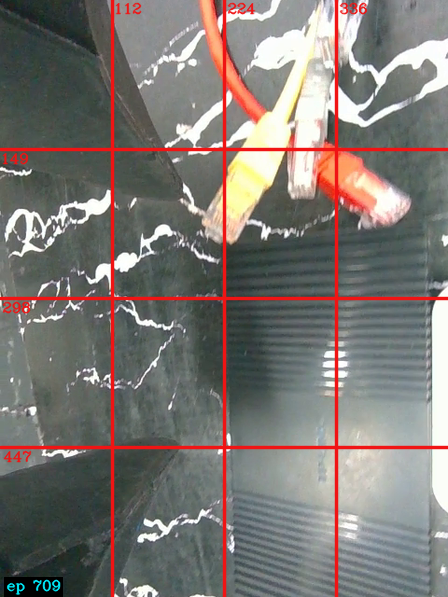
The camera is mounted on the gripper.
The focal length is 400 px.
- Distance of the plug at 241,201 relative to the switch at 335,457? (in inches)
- They're about 4.0in apart.
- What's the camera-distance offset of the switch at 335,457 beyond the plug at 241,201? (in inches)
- It's 1.1in deeper.
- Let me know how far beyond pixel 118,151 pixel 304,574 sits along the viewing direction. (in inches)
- Estimated 1.8in.
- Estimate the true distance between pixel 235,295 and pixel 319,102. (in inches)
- 3.0in
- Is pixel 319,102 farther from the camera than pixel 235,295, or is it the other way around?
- Pixel 235,295, by depth.
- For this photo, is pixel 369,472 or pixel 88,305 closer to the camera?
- That's pixel 369,472.
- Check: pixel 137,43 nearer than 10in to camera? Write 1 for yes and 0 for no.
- 1
